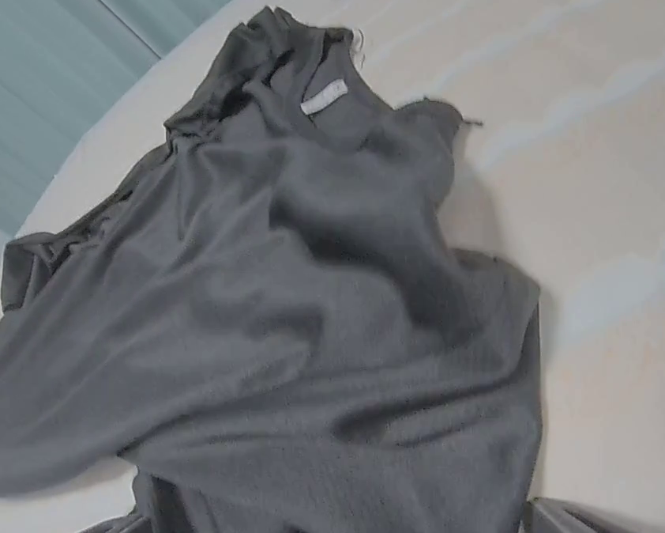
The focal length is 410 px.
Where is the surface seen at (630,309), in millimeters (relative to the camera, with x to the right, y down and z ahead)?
(71, 9, 83)

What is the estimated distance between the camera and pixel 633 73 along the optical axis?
0.409ft

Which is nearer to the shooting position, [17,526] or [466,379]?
[466,379]

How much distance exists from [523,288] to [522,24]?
0.537 ft

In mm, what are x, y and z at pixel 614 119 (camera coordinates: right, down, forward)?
(94, -51, 119)

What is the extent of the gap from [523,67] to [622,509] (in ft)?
0.565

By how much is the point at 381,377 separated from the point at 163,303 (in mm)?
144

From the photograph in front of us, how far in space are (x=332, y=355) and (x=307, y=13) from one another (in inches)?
16.86

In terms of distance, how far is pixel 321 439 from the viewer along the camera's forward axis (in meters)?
0.102

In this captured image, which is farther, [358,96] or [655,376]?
[358,96]

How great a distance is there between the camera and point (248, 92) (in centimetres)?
32.5

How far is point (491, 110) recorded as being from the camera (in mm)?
160

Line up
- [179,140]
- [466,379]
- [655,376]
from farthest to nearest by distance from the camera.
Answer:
[179,140] → [466,379] → [655,376]

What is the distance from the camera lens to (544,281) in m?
0.103

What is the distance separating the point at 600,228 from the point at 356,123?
13.9cm

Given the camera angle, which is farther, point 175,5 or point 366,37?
point 175,5

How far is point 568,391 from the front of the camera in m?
0.084

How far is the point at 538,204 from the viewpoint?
118 millimetres

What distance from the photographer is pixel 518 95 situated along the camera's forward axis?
156mm

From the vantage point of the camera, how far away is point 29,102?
163.7 centimetres

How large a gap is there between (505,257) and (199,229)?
0.573ft

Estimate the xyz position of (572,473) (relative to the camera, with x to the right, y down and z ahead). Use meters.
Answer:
(0.053, 0.043, 0.074)

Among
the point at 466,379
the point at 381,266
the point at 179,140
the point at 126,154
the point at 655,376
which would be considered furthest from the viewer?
the point at 126,154
